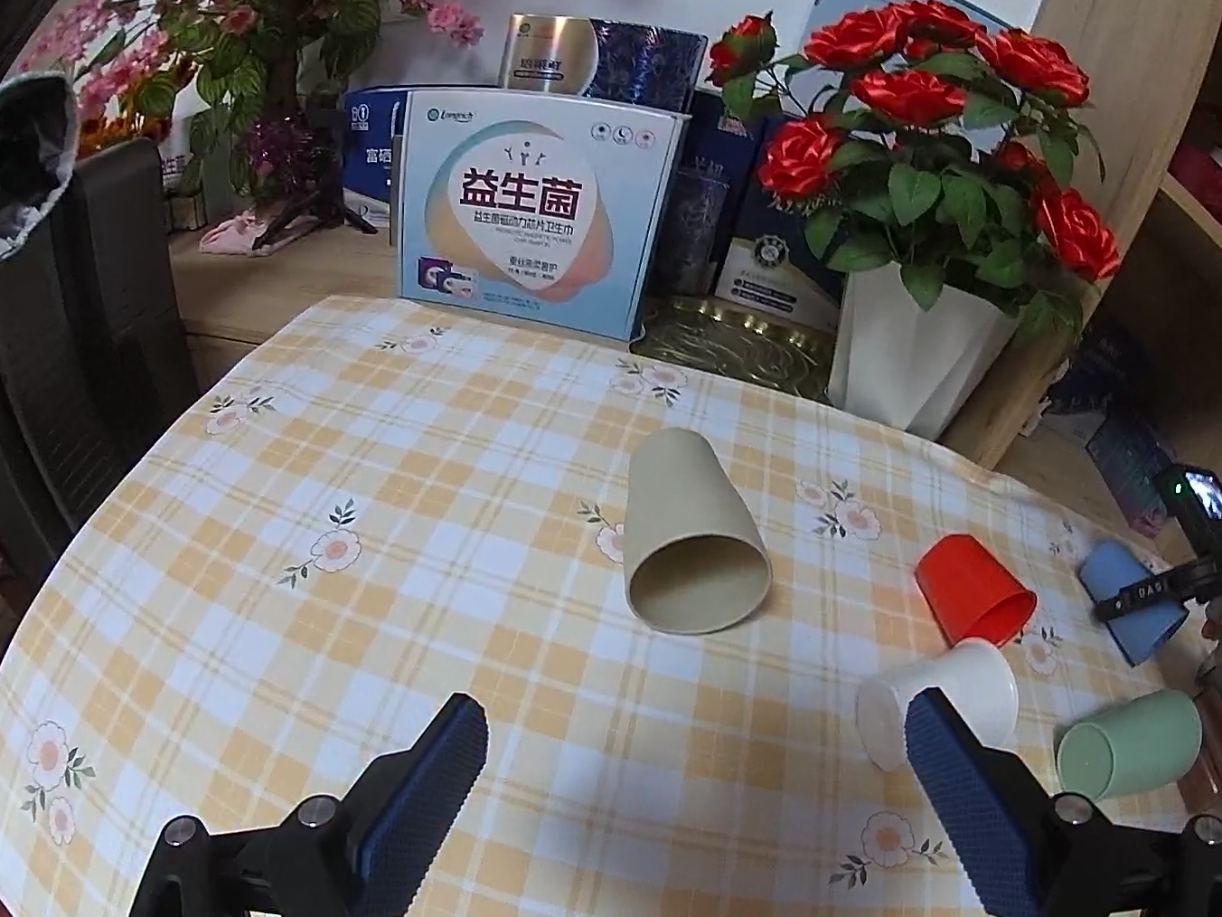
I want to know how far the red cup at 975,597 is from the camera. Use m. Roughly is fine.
0.30 meters
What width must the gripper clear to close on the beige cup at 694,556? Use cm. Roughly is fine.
6 centimeters
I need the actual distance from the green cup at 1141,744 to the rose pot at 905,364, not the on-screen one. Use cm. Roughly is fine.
35 centimeters
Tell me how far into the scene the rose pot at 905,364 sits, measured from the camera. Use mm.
436 millimeters
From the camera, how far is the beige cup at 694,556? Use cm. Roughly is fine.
32 centimeters
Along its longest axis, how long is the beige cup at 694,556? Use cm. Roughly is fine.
11 centimeters
